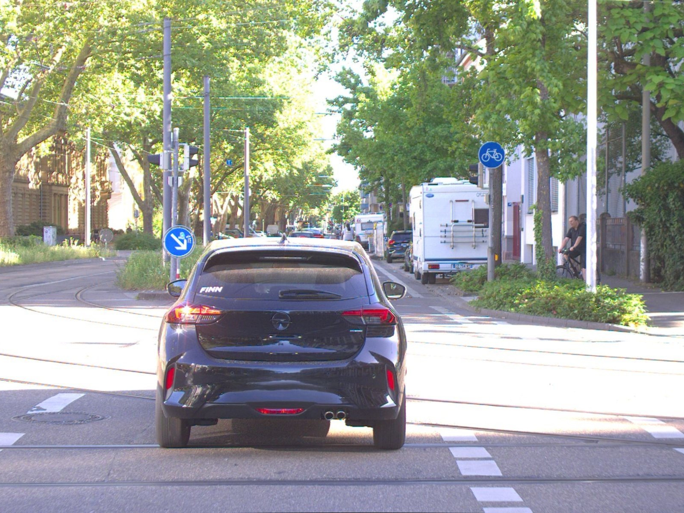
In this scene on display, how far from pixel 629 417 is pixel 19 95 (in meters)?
60.6

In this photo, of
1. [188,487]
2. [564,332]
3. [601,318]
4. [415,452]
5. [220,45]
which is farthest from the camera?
[220,45]

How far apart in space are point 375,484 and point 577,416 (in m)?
3.48

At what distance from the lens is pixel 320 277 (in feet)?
30.9

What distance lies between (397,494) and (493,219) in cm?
3193

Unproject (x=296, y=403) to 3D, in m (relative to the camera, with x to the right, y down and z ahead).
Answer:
(-0.28, 0.89, 8.99)

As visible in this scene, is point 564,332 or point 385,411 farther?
point 564,332

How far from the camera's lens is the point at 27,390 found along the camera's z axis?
13646mm

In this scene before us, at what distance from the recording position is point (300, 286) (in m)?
9.28

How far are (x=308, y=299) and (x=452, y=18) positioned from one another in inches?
777

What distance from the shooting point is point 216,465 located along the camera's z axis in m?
9.36

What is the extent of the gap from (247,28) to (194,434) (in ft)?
174

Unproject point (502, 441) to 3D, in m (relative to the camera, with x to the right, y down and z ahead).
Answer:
(1.16, 1.32, 10.57)

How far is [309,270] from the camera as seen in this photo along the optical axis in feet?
30.8

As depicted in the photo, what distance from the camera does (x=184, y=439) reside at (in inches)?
366

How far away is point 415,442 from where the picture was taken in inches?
368

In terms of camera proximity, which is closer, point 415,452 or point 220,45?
point 415,452

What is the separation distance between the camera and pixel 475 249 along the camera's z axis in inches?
1591

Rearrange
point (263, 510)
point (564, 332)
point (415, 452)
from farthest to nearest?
point (564, 332), point (415, 452), point (263, 510)

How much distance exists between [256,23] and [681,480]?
53810 mm

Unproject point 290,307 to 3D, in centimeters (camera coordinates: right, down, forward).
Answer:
(-32, 31, 910)

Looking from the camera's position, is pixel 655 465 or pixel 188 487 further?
pixel 655 465

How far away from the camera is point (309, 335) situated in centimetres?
901
